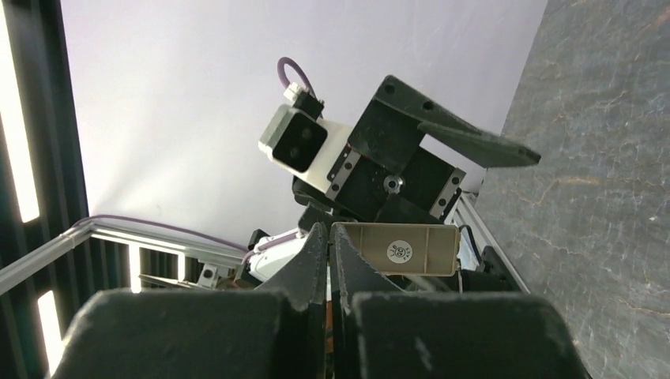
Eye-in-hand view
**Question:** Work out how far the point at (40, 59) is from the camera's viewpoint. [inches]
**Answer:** The depth is 56.6 inches.

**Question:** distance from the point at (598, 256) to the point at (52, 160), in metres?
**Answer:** 2.027 metres or so.

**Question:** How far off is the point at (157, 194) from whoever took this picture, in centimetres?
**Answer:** Approximately 85.7 centimetres.

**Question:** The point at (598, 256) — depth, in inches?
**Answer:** 13.8 inches from the camera.

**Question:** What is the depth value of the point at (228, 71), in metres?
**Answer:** About 0.727 metres.

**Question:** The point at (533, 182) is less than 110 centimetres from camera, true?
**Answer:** Yes.

